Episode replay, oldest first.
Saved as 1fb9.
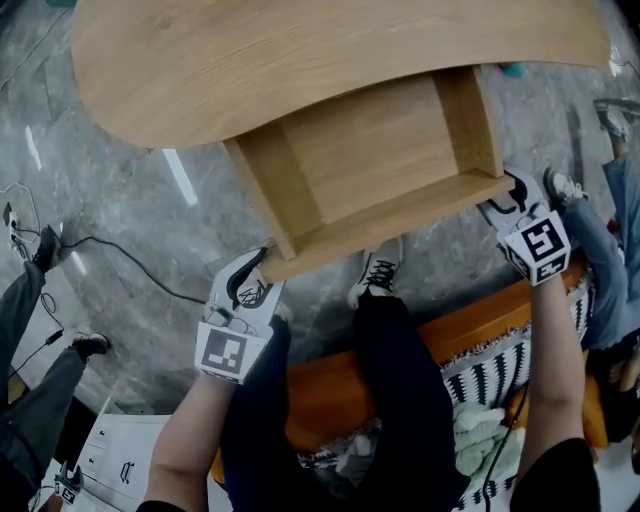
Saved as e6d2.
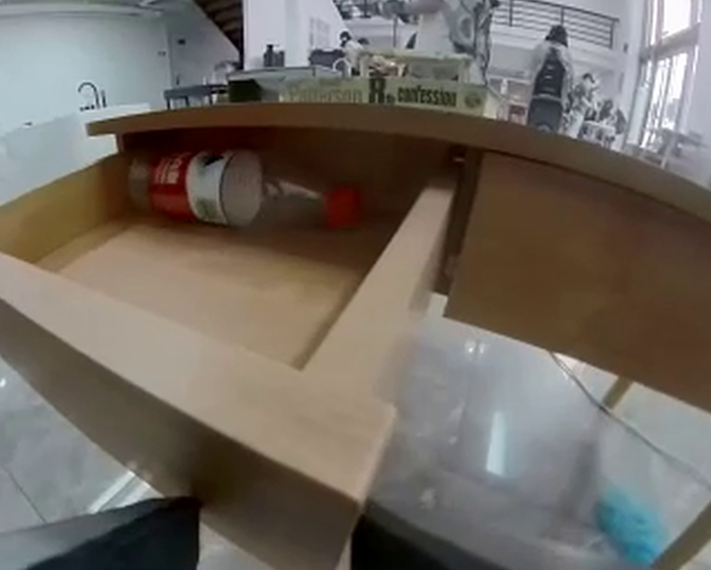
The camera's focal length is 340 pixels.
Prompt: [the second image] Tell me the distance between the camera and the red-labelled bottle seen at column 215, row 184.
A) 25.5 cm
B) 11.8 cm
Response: A) 25.5 cm

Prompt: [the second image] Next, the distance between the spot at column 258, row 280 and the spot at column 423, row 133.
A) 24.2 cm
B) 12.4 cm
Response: B) 12.4 cm

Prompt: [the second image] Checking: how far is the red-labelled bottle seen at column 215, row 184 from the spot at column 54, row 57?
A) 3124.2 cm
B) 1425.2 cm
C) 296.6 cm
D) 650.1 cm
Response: D) 650.1 cm

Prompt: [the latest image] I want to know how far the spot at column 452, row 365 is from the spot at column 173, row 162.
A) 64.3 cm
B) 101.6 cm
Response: A) 64.3 cm

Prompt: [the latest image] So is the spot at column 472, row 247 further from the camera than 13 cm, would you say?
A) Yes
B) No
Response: A) Yes

